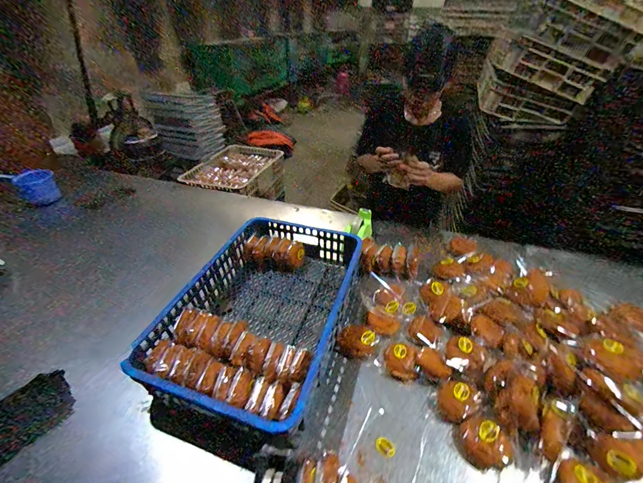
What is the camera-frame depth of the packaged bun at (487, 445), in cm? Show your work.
Edge pixels: (455, 442), (511, 442)
True span across the view: about 11.7 cm
Span in pixels = 511 - 455 = 56 px
Focal length: about 290 px
Distance = focal length * true span / span in pixels = 290 * 11.7 / 56 = 60.6 cm
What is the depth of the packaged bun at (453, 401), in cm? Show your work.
Edge pixels: (455, 380), (455, 423)
True span across the view: about 10.1 cm
Span in pixels = 423 - 380 = 43 px
Distance = focal length * true span / span in pixels = 290 * 10.1 / 43 = 68.1 cm
